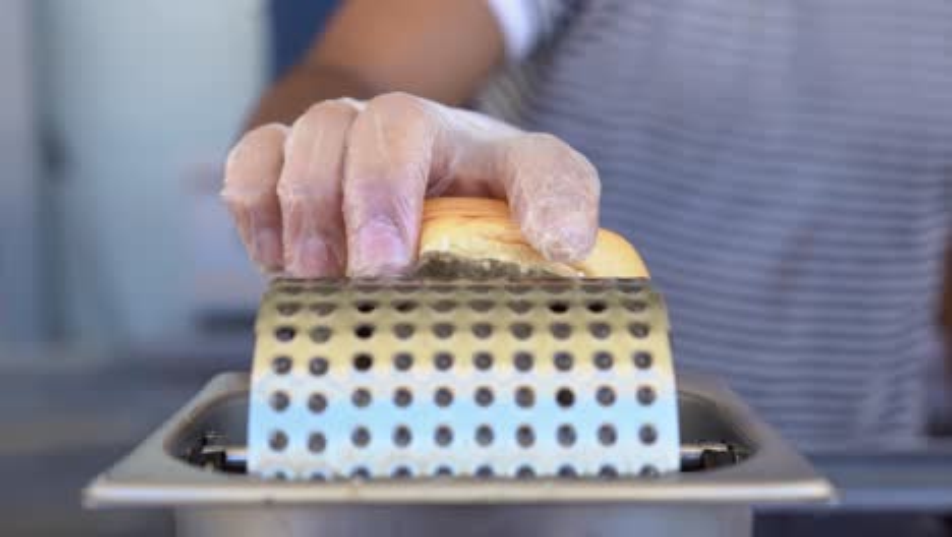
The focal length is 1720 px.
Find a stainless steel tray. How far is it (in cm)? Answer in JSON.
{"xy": [682, 489], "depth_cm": 37.7}
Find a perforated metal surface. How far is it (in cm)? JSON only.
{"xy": [460, 379], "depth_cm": 41.7}
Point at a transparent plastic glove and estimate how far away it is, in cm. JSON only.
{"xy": [389, 180], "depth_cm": 51.9}
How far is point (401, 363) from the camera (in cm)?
42.0
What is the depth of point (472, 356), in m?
0.42
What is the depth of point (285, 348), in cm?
42.6
